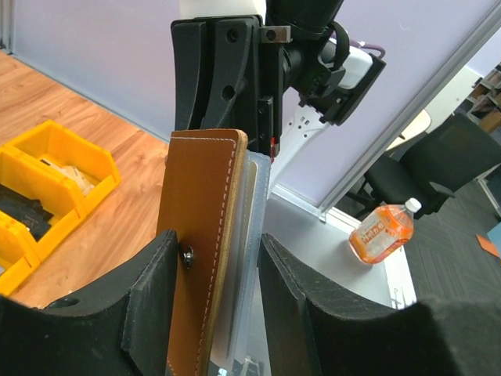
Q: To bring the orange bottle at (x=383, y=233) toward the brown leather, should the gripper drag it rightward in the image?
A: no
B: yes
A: A
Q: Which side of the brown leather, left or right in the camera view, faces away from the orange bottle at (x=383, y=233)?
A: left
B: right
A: A
